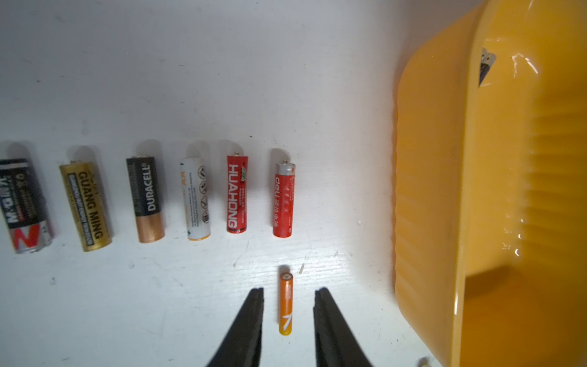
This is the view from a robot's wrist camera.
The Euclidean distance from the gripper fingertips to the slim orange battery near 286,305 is 6.7 centimeters.
